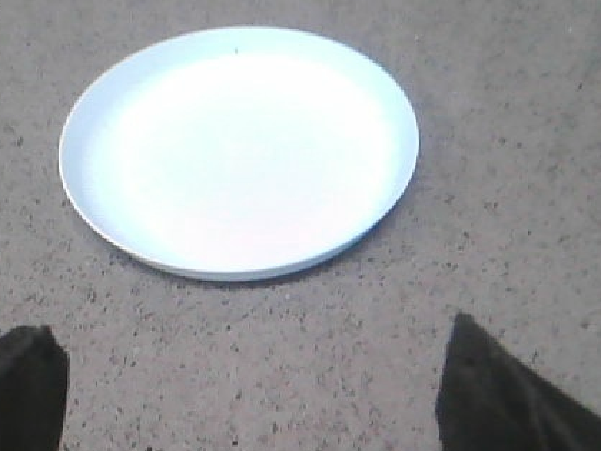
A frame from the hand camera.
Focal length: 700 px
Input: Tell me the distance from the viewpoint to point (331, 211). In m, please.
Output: 0.354m
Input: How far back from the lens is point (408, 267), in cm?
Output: 33.3cm
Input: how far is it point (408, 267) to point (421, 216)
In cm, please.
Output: 3.3cm
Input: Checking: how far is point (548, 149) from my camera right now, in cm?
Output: 38.1cm
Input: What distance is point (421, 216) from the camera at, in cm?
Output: 35.3cm
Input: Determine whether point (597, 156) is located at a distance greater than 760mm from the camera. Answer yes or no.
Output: No
